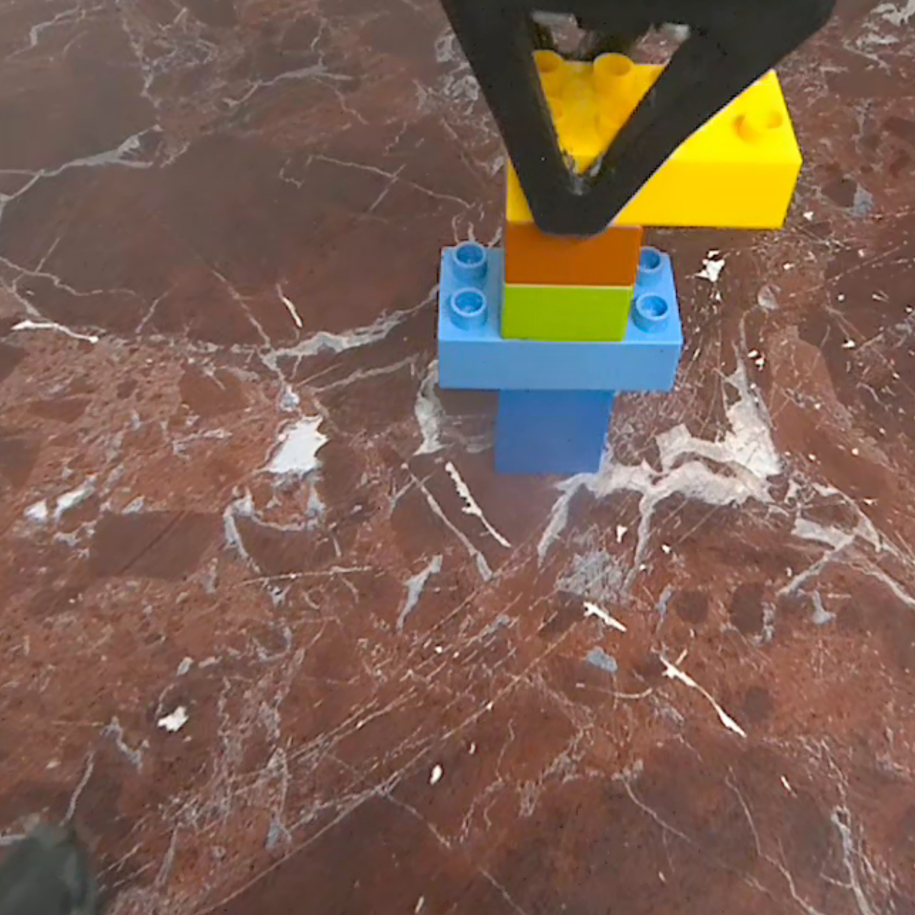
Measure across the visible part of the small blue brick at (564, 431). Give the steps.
True size ≈ 3.3 cm
Opposite edges: (495, 431), (608, 431)
Size in pixels = 608 − 495 = 113 px
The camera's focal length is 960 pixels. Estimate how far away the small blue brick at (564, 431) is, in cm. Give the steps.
Depth = focal length × true size / size in pixels = 960 × 3.3 / 113 = 28.0 cm
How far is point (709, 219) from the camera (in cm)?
21.9
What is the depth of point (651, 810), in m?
0.232
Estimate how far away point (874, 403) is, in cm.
31.8
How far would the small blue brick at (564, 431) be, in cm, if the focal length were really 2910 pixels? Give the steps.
Depth = focal length × true size / size in pixels = 2910 × 3.3 / 113 = 85.0 cm
